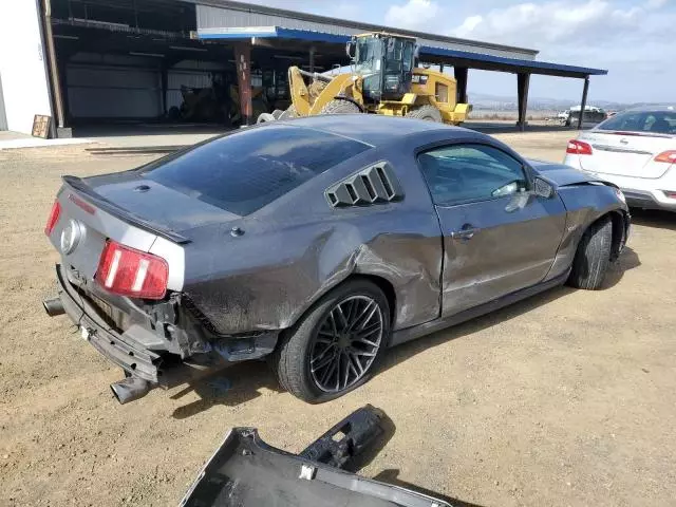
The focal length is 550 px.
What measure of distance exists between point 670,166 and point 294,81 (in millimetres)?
11853

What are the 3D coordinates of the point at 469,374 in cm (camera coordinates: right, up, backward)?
(83, -76, -343)

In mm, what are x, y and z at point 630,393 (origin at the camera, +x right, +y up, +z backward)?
(1770, -848, -3303)

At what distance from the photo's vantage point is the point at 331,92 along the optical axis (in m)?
16.1

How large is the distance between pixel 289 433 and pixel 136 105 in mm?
33962

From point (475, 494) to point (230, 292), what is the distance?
1434mm

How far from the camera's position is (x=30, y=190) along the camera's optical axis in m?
8.76

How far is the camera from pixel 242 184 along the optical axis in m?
2.96

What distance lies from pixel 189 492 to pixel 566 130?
3537 centimetres

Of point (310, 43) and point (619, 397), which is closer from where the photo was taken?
point (619, 397)

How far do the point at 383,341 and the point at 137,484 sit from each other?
59.2 inches

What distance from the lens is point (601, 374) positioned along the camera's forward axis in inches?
138

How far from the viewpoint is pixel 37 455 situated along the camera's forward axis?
2566mm

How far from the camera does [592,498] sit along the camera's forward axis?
8.02 ft

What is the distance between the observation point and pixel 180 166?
3383 millimetres

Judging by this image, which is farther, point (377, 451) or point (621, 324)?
point (621, 324)

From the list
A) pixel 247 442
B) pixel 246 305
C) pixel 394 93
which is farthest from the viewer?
pixel 394 93

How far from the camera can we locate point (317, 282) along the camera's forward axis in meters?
2.73

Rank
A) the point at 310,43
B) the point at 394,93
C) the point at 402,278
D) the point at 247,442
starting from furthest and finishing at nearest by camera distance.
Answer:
the point at 310,43, the point at 394,93, the point at 402,278, the point at 247,442

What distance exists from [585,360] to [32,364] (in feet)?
11.6

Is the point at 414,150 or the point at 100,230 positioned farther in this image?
the point at 414,150

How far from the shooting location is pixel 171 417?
9.50 feet

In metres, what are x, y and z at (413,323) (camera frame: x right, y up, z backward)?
(0.47, -0.44, -3.38)
